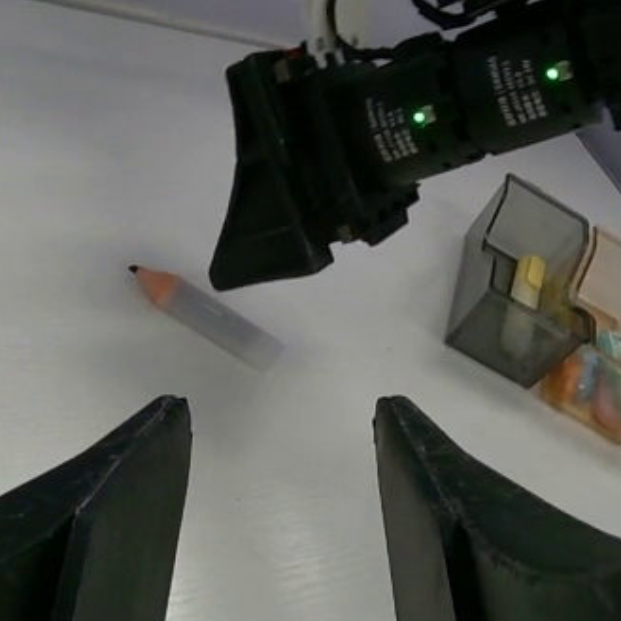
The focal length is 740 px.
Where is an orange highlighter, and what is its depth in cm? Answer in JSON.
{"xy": [167, 289], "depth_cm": 43.4}
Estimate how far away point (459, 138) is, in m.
0.312
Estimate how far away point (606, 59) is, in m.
0.261
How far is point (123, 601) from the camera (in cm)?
9.9
